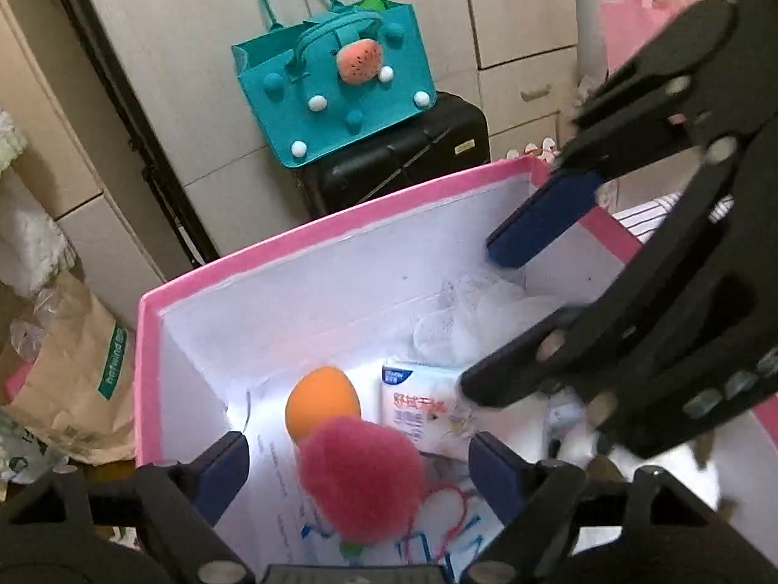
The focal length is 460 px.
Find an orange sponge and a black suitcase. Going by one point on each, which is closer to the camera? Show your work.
Orange sponge: at (322, 405), depth ≈ 22.4 cm
Black suitcase: at (411, 149), depth ≈ 70.5 cm
Compare the depths: 22.4 < 70.5
Closer: orange sponge
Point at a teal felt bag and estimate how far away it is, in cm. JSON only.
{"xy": [337, 94], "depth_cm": 62.8}
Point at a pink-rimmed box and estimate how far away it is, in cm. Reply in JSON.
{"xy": [177, 297], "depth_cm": 19.8}
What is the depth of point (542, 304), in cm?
20.9
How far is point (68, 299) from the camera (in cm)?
77.9
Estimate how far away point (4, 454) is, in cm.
56.3
